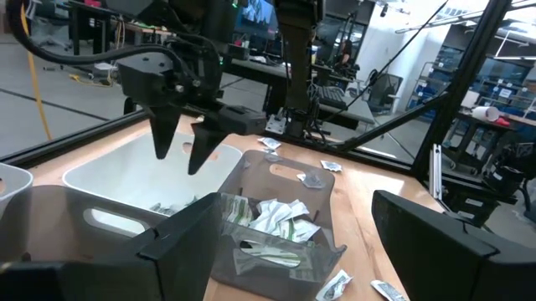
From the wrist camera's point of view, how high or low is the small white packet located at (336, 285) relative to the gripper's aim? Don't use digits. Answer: down nineteen centimetres
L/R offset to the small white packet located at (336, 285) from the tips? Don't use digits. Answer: right six centimetres
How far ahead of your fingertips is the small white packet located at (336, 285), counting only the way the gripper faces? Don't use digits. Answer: fourteen centimetres
